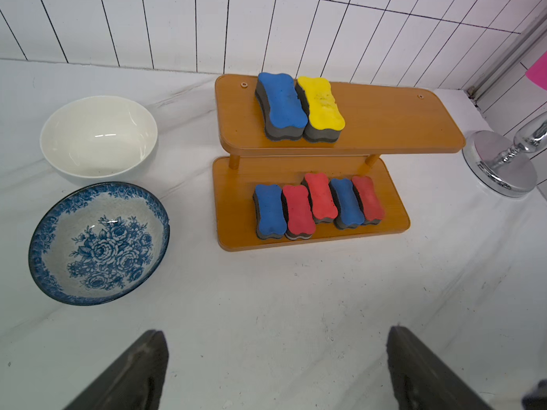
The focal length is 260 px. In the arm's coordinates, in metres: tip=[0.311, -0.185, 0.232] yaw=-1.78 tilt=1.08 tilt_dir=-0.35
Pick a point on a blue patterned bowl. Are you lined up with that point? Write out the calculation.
Blue patterned bowl: pixel (100, 240)
Going straight down, the gripper lands at: (216, 364)
Offset right in the picture ≈ -0.141 m
Offset up in the picture ≈ 0.108 m
Picture right, in the arm's axes = (cos(yaw), sin(yaw)) = (cos(-1.78), sin(-1.78)) = (-0.208, -0.978)
Picture up, in the arm's axes = (-sin(yaw), cos(yaw)) = (0.978, -0.208)
Move = offset right × picture right + offset up × picture up = -0.141 × (-0.208, -0.978) + 0.108 × (0.978, -0.208) = (0.135, 0.115) m
New position = tip + move = (0.311, -0.185) + (0.135, 0.115) = (0.446, -0.070) m
Distance to move = √(0.135² + 0.115²) = 0.177 m
Lined up (within 0.02 m)? 0.177 ≥ 0.02, so no
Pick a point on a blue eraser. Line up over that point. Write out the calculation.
Blue eraser: pixel (349, 219)
Going straight down, the gripper lands at: (216, 364)
Offset right in the picture ≈ 0.159 m
Offset up in the picture ≈ 0.157 m
Picture right, in the arm's axes = (cos(yaw), sin(yaw)) = (cos(-1.78), sin(-1.78)) = (-0.208, -0.978)
Picture up, in the arm's axes = (-sin(yaw), cos(yaw)) = (0.978, -0.208)
Move = offset right × picture right + offset up × picture up = 0.159 × (-0.208, -0.978) + 0.157 × (0.978, -0.208) = (0.120, -0.188) m
New position = tip + move = (0.311, -0.185) + (0.120, -0.188) = (0.431, -0.373) m
Distance to move = √(0.120² + (-0.188)²) = 0.223 m
Lined up before the move (within 0.02 m)? 0.223 ≥ 0.02, so no
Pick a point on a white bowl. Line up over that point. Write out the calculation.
White bowl: pixel (100, 134)
Going straight down, the gripper lands at: (216, 364)
Offset right in the picture ≈ -0.179 m
Offset up in the picture ≈ 0.237 m
Picture right, in the arm's axes = (cos(yaw), sin(yaw)) = (cos(-1.78), sin(-1.78)) = (-0.208, -0.978)
Picture up, in the arm's axes = (-sin(yaw), cos(yaw)) = (0.978, -0.208)
Move = offset right × picture right + offset up × picture up = -0.179 × (-0.208, -0.978) + 0.237 × (0.978, -0.208) = (0.269, 0.126) m
New position = tip + move = (0.311, -0.185) + (0.269, 0.126) = (0.580, -0.059) m
Distance to move = √(0.269² + 0.126²) = 0.297 m
Lined up before the move (within 0.02 m)? 0.297 ≥ 0.02, so no
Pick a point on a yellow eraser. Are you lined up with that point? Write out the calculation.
Yellow eraser: pixel (325, 117)
Going straight down, the gripper lands at: (216, 364)
Offset right in the picture ≈ 0.069 m
Offset up in the picture ≈ 0.183 m
Picture right, in the arm's axes = (cos(yaw), sin(yaw)) = (cos(-1.78), sin(-1.78)) = (-0.208, -0.978)
Picture up, in the arm's axes = (-sin(yaw), cos(yaw)) = (0.978, -0.208)
Move = offset right × picture right + offset up × picture up = 0.069 × (-0.208, -0.978) + 0.183 × (0.978, -0.208) = (0.165, -0.106) m
New position = tip + move = (0.311, -0.185) + (0.165, -0.106) = (0.476, -0.291) m
Distance to move = √(0.165² + (-0.106)²) = 0.196 m
Lined up (within 0.02 m)? 0.196 ≥ 0.02, so no
